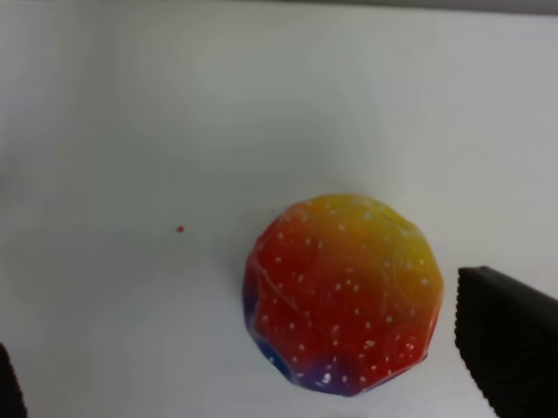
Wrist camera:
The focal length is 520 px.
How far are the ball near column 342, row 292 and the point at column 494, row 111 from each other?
approx. 4.4 in
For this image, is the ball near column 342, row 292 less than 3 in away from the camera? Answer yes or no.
no
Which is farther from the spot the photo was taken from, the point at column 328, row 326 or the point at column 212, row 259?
the point at column 212, row 259
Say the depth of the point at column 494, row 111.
approx. 8.2 in
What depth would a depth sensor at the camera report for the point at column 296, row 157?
approx. 8.3 in
